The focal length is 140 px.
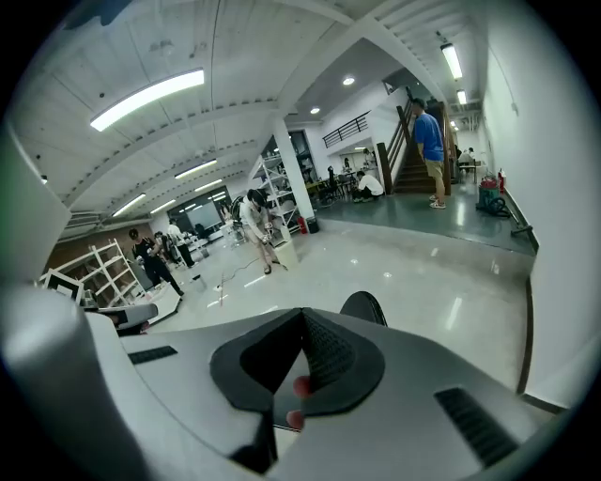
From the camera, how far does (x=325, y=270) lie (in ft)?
5.918

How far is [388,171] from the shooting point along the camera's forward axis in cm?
299.1

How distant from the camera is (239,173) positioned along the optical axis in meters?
4.645

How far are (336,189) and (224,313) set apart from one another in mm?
4644

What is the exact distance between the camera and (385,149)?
9.166 ft

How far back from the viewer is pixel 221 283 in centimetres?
231.1

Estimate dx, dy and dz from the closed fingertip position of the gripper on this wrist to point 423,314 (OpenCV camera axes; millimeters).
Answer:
(941, 525, 723)

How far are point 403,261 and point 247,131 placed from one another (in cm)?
430.5

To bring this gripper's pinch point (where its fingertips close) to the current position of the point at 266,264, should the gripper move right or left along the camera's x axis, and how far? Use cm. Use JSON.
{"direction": "left", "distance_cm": 59.2}

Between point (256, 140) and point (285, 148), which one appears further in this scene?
point (256, 140)

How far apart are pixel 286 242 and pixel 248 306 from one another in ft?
3.263

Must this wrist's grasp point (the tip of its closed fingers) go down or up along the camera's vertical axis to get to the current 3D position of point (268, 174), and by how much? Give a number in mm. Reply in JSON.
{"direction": "up", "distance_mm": 1484}

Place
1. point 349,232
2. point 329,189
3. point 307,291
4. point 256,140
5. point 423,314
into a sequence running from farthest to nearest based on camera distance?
point 329,189 → point 256,140 → point 349,232 → point 307,291 → point 423,314

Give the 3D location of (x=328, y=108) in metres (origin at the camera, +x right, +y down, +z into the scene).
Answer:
(0.842, -4.495, 3.791)

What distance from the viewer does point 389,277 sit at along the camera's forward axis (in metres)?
1.314

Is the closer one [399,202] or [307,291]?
[307,291]

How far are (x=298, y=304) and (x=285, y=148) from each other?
9.914 feet

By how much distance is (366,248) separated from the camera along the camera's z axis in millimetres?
1931

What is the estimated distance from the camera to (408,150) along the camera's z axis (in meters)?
3.314

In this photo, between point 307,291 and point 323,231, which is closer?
point 307,291

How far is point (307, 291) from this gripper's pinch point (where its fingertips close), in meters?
1.534

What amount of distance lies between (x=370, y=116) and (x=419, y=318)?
13.223 ft

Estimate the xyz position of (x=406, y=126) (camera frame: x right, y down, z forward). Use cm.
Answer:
(332.9, -368.9, 325.8)

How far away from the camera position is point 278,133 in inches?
104.78

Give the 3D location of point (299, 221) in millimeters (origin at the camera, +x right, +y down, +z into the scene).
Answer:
(-104, -437, 3297)

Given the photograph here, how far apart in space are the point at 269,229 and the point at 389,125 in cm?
428.3

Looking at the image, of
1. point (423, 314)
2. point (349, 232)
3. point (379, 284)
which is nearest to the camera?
point (423, 314)
